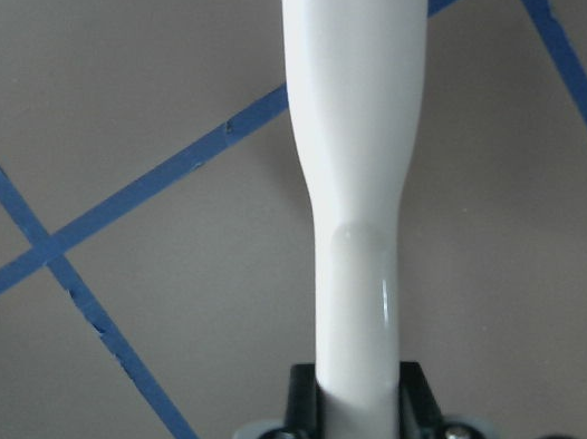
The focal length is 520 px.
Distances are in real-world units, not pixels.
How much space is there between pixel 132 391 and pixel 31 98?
0.465ft

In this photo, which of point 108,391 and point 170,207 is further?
point 108,391

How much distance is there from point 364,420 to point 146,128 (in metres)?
0.153

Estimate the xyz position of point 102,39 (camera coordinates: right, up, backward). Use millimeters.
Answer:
(-80, 76, -218)

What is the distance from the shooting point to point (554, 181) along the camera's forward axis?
222 millimetres

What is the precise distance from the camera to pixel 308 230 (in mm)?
233

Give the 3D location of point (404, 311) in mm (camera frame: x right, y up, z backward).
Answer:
(52, -43, -239)

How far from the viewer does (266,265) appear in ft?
0.779

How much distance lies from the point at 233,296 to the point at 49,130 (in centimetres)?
10.9

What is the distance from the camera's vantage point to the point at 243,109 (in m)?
0.223

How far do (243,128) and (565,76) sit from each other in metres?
0.140

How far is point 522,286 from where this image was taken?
0.766ft

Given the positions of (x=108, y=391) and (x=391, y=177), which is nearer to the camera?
(x=391, y=177)

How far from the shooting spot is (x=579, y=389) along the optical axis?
0.794 ft

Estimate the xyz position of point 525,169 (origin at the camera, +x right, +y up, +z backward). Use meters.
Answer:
(0.102, 0.022, -0.222)

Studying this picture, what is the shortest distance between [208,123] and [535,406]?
8.00 inches

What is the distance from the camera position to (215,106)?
0.223 meters

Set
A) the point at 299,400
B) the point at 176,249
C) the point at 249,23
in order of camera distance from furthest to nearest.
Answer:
the point at 176,249 → the point at 249,23 → the point at 299,400

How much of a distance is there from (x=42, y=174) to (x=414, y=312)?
17.8 cm

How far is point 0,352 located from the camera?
0.828 ft

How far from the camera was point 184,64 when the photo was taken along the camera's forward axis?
22.0 centimetres

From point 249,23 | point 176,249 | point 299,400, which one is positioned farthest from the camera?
point 176,249

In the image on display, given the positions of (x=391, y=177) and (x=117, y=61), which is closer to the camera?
(x=391, y=177)
